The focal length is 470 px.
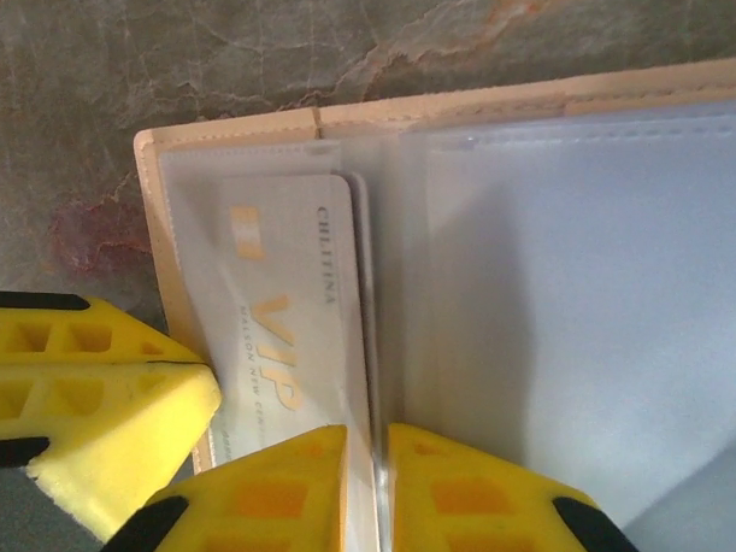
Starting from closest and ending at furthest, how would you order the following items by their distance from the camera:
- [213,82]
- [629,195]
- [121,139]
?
[629,195] → [213,82] → [121,139]

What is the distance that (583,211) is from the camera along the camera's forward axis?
0.07 meters

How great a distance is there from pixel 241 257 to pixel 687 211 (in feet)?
0.27

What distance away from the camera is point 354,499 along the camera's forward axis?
10.6cm

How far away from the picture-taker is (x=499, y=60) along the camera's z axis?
0.244ft

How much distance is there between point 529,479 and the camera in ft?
0.23

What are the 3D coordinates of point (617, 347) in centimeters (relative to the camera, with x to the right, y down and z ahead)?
(3.5, 1.0, 6.6)

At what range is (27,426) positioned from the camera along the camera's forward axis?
0.290ft

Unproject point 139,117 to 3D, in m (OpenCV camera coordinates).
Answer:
(-0.065, -0.045, 0.132)

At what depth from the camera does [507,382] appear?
0.251ft

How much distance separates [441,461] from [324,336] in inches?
1.32

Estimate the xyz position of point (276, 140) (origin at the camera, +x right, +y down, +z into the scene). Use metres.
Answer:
(-0.019, -0.029, 0.100)

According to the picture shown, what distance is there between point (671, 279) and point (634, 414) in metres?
0.02

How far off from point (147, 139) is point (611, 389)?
0.396ft

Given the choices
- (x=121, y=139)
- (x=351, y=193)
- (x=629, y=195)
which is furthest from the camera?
(x=121, y=139)

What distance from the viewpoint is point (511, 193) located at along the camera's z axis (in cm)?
7.0

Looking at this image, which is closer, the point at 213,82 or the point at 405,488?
the point at 405,488

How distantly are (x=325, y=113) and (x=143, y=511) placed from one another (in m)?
0.07

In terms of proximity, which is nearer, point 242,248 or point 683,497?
point 683,497

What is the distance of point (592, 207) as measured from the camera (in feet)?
0.21

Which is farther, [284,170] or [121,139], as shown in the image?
[121,139]

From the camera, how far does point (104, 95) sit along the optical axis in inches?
5.51

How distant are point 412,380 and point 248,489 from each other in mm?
34
